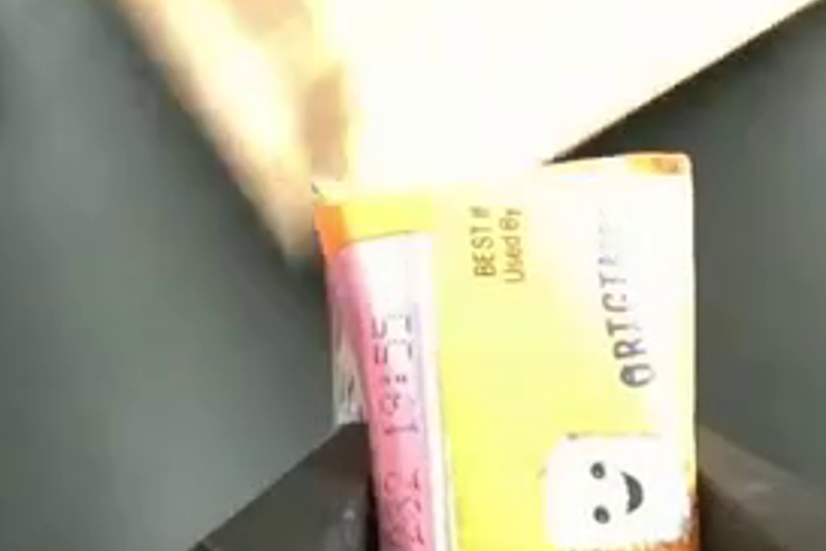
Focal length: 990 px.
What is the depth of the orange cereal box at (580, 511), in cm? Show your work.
Actual size ≈ 2.8 cm
Edges: (380, 522), (694, 505)
Apparent size = sqrt((694 - 380)^2 + (522 - 505)^2) = 314 px
Depth = focal length * actual size / apparent size = 990 * 2.8 / 314 = 8.8 cm
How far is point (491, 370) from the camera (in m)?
0.09
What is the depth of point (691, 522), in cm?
9.0
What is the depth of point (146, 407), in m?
0.34
